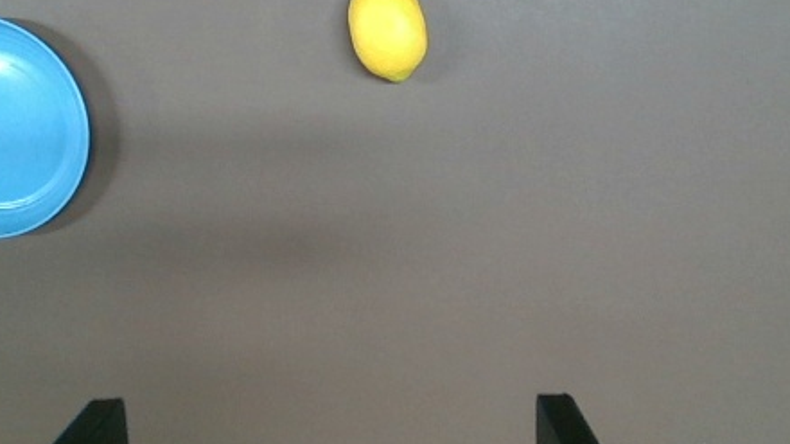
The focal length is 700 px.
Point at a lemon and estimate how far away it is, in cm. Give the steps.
Location: (385, 15)
Edge pixels: (349, 26), (424, 26)
Span in the image = 424 - 349 = 75 px
Physical span: about 6.0 cm
Depth = focal length * physical span / span in the image = 700 * 6.0 / 75 = 56.0 cm
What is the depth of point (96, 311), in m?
0.653
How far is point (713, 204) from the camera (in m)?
0.612
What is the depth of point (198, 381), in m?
0.663
